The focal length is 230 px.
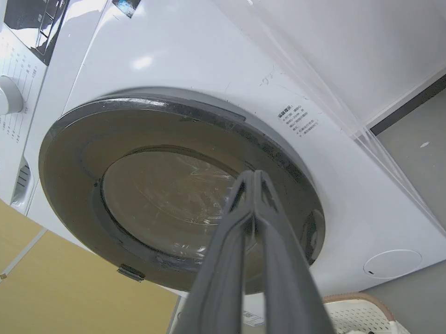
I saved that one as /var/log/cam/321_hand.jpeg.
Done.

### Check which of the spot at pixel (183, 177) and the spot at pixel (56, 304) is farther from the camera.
The spot at pixel (56, 304) is farther.

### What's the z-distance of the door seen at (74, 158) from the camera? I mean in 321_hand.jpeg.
Close to 36.8 centimetres.

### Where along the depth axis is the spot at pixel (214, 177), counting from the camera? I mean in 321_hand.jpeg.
I'd say 43.1 centimetres.

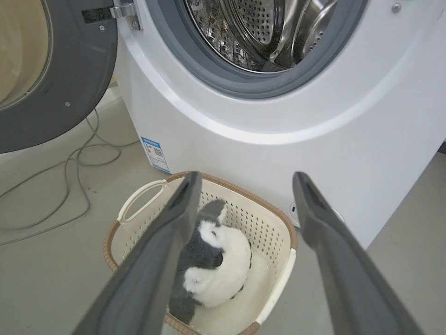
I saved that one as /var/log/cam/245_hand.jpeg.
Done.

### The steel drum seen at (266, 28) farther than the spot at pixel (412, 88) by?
41.0 centimetres behind.

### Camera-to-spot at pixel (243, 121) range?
Maybe 42.3 centimetres.

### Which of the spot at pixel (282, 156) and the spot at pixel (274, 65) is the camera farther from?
The spot at pixel (274, 65), it's more distant.

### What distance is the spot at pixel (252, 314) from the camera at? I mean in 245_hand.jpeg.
About 40.6 centimetres from the camera.

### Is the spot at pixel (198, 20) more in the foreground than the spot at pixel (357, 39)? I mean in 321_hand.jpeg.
Yes

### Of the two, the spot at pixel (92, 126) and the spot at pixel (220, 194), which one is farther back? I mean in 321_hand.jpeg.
I think the spot at pixel (220, 194).

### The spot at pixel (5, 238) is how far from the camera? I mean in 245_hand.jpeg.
That's 61.1 centimetres.

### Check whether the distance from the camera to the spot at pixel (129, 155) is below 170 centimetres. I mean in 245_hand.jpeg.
Yes

